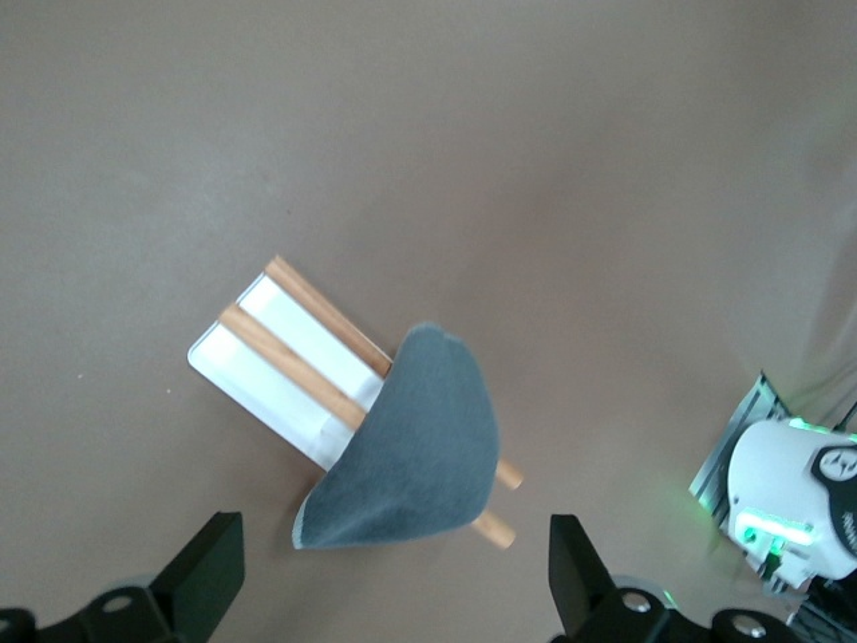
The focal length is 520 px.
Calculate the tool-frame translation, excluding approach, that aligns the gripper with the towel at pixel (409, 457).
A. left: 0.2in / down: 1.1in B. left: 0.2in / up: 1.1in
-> A
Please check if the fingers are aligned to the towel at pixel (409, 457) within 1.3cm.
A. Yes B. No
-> B
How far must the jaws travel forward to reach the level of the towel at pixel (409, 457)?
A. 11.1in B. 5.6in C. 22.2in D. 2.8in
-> B
